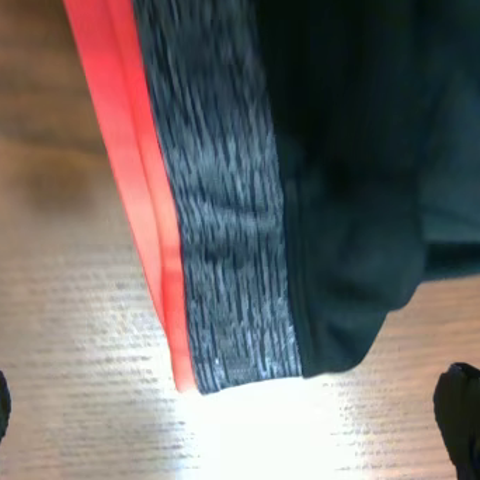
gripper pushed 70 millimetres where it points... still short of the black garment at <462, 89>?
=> Yes.
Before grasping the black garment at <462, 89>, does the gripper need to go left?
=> No.
